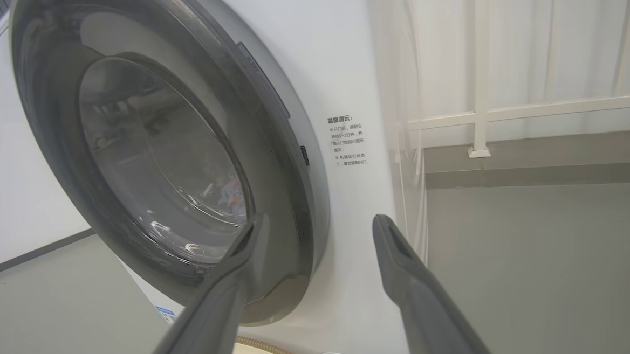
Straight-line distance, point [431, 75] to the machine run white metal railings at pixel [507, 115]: 315 mm.
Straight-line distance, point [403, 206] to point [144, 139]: 421 mm.
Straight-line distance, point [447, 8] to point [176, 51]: 1036 mm.
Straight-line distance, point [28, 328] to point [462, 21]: 1859 mm.
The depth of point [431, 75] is 1052 mm.
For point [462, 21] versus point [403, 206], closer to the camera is point [403, 206].
